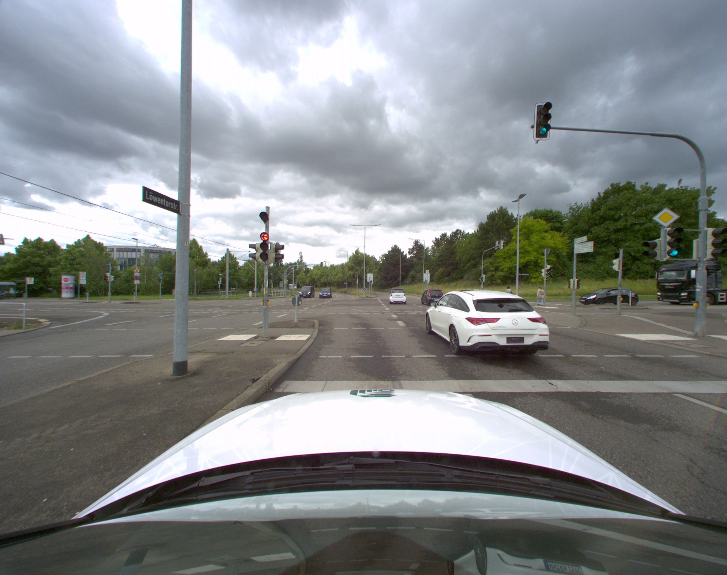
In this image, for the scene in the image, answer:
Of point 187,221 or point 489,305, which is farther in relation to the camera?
point 489,305

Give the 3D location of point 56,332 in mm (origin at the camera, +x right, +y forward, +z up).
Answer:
(-11356, 9890, -1685)

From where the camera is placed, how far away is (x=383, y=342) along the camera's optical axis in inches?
298

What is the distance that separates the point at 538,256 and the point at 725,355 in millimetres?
43468

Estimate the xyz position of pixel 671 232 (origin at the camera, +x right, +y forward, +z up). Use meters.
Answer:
(52.27, 46.95, 9.18)

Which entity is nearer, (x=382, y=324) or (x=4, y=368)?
(x=4, y=368)

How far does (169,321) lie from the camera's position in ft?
42.1

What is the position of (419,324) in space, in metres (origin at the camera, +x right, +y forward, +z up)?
(2.04, 10.96, -1.54)

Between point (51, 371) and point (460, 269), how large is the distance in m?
71.1

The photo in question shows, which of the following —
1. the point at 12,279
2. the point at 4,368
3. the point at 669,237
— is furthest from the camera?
the point at 12,279

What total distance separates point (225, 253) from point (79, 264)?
85.9 feet

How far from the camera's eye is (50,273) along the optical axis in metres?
53.3

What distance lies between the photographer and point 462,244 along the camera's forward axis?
59.3 meters

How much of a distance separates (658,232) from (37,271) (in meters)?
106

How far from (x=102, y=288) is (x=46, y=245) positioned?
21.7 meters

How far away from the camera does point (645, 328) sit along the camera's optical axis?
9.30 meters

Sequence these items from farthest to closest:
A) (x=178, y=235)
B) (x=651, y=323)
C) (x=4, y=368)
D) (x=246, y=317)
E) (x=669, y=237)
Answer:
(x=669, y=237), (x=246, y=317), (x=651, y=323), (x=4, y=368), (x=178, y=235)

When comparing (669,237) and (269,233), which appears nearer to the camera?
(269,233)

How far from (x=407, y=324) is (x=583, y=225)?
5197 cm

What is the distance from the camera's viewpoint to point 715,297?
834 inches

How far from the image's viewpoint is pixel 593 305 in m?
19.6

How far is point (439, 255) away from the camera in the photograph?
2984 inches

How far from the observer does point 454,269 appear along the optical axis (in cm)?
7129
